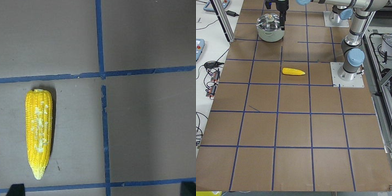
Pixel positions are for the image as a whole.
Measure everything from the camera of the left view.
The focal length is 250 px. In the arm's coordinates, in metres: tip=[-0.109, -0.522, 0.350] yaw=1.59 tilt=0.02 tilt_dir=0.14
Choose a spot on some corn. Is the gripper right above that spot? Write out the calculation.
Corn: at (39, 129)
Spot straight below the gripper: (87, 103)
Gap right in the picture ≈ -0.093 m
Gap up in the picture ≈ -0.041 m
Picture right, in the arm's axes = (cos(yaw), sin(yaw)) = (cos(1.59), sin(1.59)) = (-0.019, 1.000)
Picture up, in the arm's axes = (-sin(yaw), cos(yaw)) = (-1.000, -0.019)
Move = gap right × picture right + gap up × picture up = -0.093 × (-0.019, 1.000) + (-0.041) × (-1.000, -0.019) = (0.043, -0.092) m
New position = tip + move = (-0.109, -0.522) + (0.043, -0.092) = (-0.066, -0.614) m
Length of the move = √(0.043² + (-0.092)²) = 0.102 m
Lined up (within 0.02 m)? 0.102 ≥ 0.02, so no
